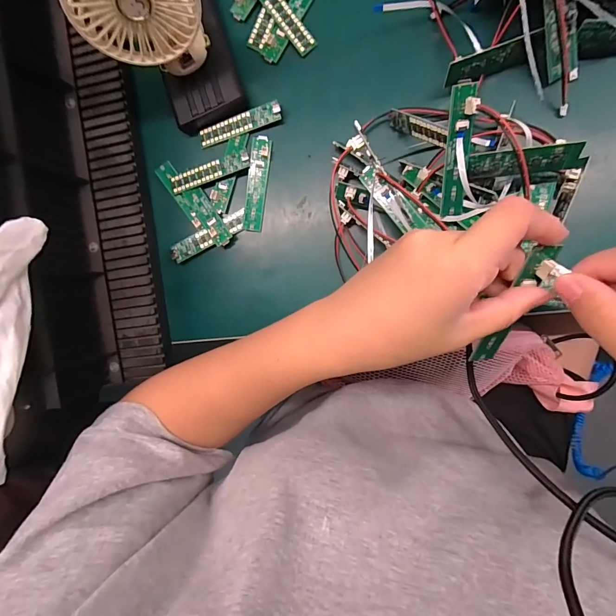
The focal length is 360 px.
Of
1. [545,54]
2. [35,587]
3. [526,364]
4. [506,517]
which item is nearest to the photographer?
[35,587]

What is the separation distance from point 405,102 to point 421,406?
0.274 metres

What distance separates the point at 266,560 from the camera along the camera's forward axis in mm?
165

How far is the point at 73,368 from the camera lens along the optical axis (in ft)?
2.105

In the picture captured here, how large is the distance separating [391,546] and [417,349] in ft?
0.370

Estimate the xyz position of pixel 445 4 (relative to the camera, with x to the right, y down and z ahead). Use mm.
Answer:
(111, -244, 288)

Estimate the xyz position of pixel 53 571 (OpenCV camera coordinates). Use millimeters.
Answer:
(-115, 119, 162)

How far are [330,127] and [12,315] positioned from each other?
11.06 inches

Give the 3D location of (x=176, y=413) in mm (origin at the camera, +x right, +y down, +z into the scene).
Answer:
(-90, 73, 246)

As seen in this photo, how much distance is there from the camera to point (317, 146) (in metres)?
0.325

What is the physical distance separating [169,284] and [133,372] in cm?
9.3

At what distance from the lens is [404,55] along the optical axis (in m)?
0.307

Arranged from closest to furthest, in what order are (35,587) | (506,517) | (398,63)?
(35,587)
(506,517)
(398,63)

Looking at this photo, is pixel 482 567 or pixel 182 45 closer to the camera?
pixel 482 567

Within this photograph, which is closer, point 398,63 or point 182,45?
point 182,45

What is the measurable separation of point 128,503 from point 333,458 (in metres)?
0.120

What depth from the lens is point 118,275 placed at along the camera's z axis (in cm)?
34.6

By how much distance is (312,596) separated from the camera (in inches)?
6.57

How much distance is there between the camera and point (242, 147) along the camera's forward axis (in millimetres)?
330

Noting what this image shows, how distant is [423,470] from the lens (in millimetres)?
237

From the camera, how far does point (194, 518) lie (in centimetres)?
22.2

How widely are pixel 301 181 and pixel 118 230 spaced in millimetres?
181

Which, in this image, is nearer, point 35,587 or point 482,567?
point 35,587
